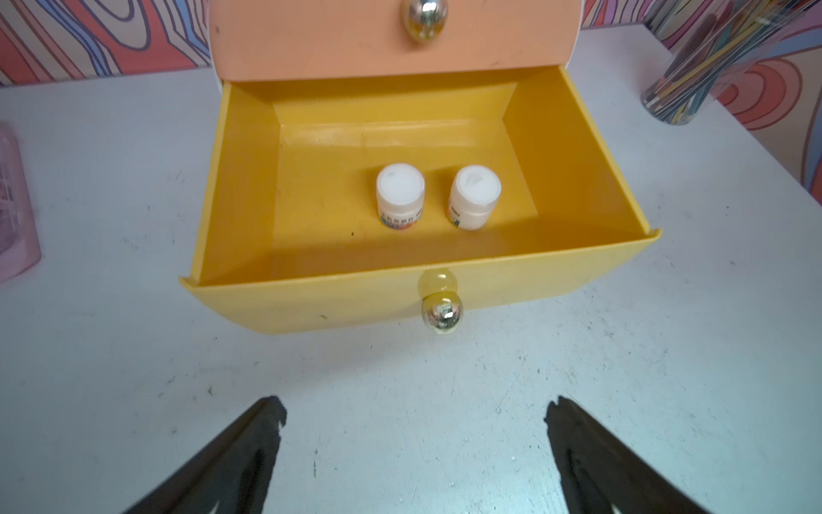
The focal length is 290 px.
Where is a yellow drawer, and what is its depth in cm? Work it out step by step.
Position in the image: (311, 307)
Edges: (203, 210), (628, 189)
Apparent span = √((628 - 203)² + (210 - 189)²) = 426 px
Real span ≈ 22.0 cm
Distance from the camera = focal length × real span / apparent span = 290 × 22.0 / 426 = 15.0 cm
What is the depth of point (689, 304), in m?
0.326
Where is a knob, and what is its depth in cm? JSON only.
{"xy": [442, 318], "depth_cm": 15.3}
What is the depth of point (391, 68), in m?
0.165
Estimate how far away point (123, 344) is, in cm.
25.6
